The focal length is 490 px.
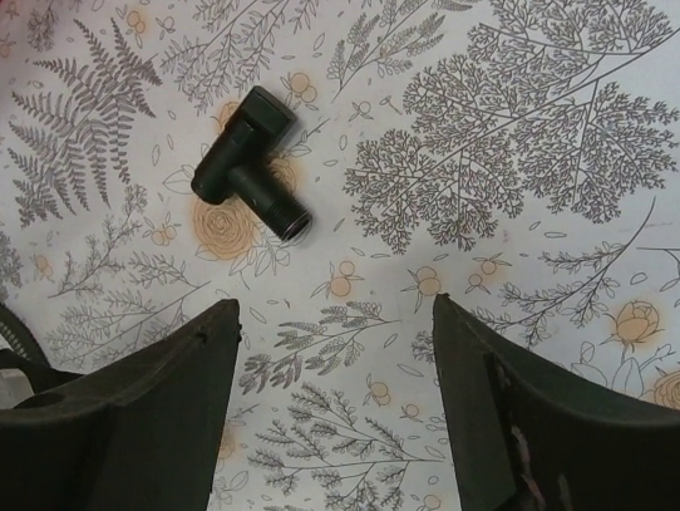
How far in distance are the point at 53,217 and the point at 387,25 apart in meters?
0.25

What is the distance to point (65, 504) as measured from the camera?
0.06 metres

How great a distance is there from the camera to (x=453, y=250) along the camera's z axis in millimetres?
239

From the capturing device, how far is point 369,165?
0.24 m

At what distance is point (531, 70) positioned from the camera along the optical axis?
0.689 feet

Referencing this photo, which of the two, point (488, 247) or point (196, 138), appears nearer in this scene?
point (488, 247)

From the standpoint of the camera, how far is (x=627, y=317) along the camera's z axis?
21.8cm

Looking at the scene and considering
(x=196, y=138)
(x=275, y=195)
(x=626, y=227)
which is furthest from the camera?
(x=196, y=138)

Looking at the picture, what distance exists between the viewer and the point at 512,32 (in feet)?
0.69

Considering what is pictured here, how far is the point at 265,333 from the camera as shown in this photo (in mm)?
286

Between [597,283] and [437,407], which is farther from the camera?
[437,407]

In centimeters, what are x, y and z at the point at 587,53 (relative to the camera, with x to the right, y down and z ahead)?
(10.3, -8.4, 20.1)

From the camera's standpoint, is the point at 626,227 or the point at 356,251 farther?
the point at 356,251

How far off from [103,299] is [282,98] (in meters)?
0.18

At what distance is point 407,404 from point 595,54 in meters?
0.19

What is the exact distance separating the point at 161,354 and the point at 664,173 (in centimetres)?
20.6

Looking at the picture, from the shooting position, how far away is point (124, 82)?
284 millimetres

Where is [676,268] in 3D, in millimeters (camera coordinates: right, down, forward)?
(143, 5, 207)

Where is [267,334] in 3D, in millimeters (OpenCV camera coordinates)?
(-42, 46, 286)

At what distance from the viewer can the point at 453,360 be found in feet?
0.41

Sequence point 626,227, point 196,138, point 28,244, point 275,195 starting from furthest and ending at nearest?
point 28,244 > point 196,138 > point 275,195 > point 626,227

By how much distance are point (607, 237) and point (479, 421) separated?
0.15 metres

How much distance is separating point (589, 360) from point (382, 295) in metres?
0.10
